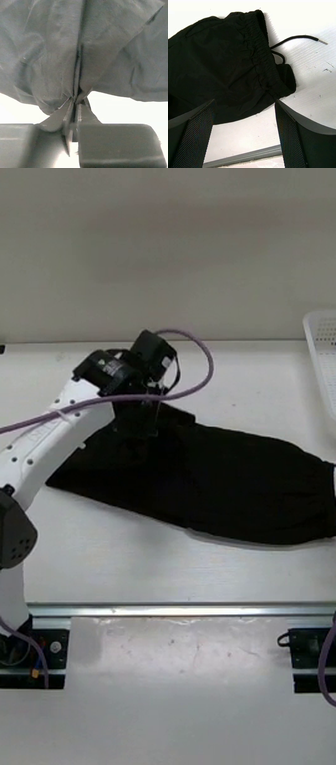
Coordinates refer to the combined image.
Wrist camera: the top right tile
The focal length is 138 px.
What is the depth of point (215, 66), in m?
0.295
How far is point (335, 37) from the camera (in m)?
0.234
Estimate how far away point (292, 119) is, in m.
0.089
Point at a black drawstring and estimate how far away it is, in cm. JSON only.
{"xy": [296, 36], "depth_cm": 25.7}
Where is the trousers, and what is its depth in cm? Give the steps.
Pixel: (209, 70)
Edges: (222, 19), (232, 121)
Size in pixels = sqrt((232 - 222)^2 + (121 - 19)^2) = 102 px
True size: about 23.5 cm
Depth = focal length * true size / size in pixels = 138 * 23.5 / 102 = 31.8 cm
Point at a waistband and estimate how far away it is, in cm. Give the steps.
Pixel: (259, 59)
Edges: (246, 13), (285, 96)
Size in pixels = sqrt((285 - 246)^2 + (96 - 13)^2) = 92 px
True size: about 16.9 cm
Depth = focal length * true size / size in pixels = 138 * 16.9 / 92 = 25.3 cm
